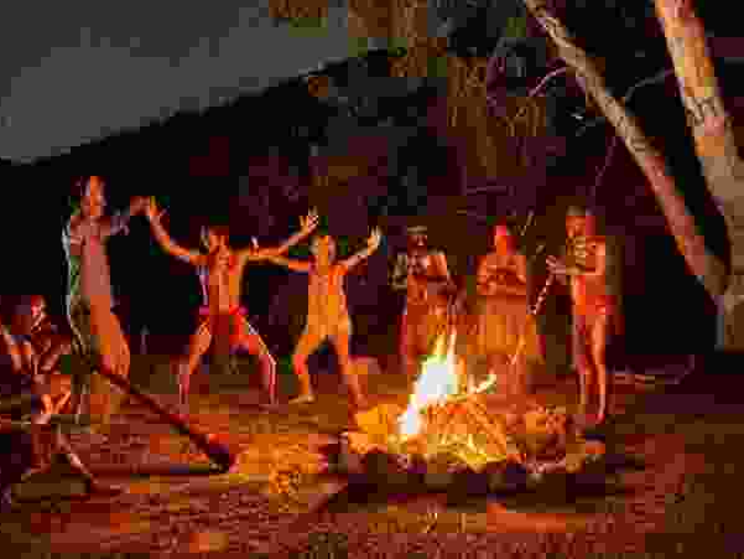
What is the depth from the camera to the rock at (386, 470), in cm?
701.6
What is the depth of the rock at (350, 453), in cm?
727.7
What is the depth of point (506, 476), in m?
6.758
